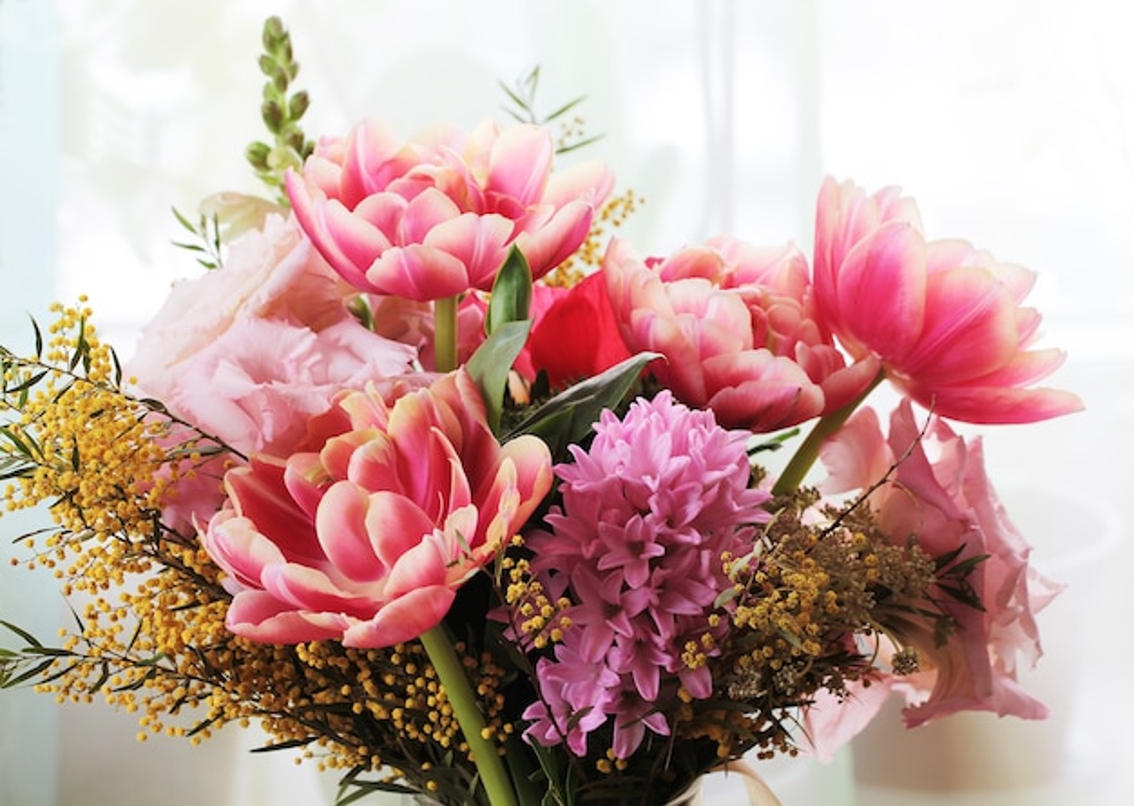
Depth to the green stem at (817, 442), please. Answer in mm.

680

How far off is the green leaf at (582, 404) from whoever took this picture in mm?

608

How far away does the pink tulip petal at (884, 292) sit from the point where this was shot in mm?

644

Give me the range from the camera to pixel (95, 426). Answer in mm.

603

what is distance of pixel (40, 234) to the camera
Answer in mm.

921

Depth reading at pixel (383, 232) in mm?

610

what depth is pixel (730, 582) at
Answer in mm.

581

